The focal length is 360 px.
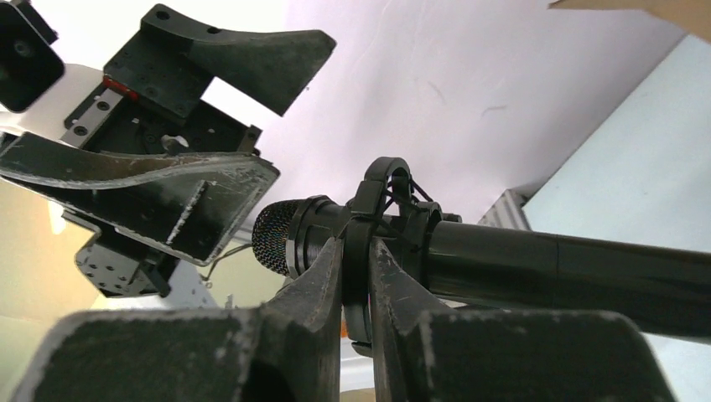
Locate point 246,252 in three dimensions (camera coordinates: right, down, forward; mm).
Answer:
(-239, 106, 767)

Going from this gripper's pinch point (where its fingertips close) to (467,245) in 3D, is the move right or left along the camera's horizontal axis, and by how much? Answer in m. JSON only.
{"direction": "right", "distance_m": 0.046}

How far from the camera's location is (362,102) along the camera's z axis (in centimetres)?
56.1

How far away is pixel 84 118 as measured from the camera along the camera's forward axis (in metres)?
0.196

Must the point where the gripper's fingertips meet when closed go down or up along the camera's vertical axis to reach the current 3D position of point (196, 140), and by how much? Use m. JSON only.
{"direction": "up", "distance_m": 0.058}

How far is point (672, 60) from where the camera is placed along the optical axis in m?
0.423

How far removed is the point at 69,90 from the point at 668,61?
591 mm

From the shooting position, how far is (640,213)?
0.400 metres

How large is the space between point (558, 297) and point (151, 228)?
0.187 meters

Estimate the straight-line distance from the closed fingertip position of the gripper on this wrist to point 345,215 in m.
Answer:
0.025

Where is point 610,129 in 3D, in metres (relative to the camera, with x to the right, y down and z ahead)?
(0.337, -0.098, 0.477)

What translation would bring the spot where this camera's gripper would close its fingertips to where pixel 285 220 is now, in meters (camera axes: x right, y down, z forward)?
(-0.036, -0.008, 0.029)

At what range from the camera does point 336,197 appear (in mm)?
698

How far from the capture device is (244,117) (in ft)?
1.895

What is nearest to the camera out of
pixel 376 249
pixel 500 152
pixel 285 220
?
pixel 376 249

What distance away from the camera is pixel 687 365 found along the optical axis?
0.312 m

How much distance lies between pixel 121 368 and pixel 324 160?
0.616 metres

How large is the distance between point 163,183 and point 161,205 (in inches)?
0.79

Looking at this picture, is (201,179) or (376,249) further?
(201,179)

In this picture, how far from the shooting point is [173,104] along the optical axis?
8.67 inches

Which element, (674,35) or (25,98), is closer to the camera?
(25,98)

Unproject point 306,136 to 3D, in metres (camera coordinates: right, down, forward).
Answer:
(-0.087, -0.112, 0.606)

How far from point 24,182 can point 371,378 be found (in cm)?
37.1

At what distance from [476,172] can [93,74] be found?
22.12 inches

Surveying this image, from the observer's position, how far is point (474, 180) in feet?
2.129

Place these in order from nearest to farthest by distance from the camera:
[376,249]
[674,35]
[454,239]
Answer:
[376,249] < [454,239] < [674,35]

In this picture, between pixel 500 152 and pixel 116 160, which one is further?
pixel 500 152
